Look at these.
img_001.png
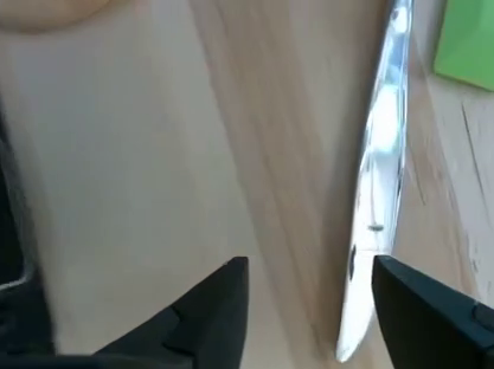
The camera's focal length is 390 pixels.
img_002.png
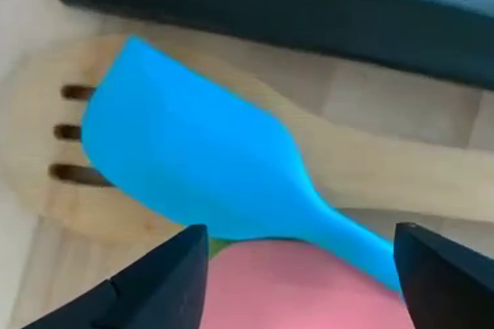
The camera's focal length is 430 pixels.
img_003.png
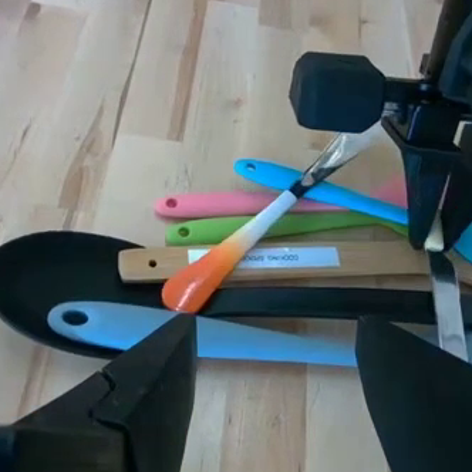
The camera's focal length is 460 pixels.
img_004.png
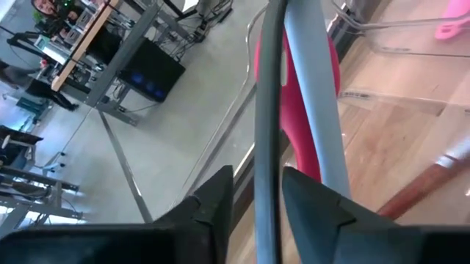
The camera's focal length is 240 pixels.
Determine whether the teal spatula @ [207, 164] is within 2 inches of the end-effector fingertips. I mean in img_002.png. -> Yes.
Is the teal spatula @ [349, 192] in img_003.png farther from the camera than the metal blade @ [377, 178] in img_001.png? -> Yes.
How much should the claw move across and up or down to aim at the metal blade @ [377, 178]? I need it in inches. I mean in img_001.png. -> 0.8 to the right, then 0.8 up
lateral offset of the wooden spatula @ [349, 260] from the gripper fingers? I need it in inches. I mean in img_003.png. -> 2.3 to the right
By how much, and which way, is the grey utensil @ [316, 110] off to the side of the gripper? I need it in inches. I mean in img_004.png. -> 1.2 to the right
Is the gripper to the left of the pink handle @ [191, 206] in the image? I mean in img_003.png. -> No.
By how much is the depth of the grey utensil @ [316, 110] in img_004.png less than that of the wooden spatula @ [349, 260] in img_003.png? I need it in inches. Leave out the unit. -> 6.5
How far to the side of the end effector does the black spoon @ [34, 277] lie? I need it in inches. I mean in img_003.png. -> 4.4 to the left
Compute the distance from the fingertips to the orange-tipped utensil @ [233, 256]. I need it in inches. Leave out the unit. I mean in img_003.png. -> 6.2
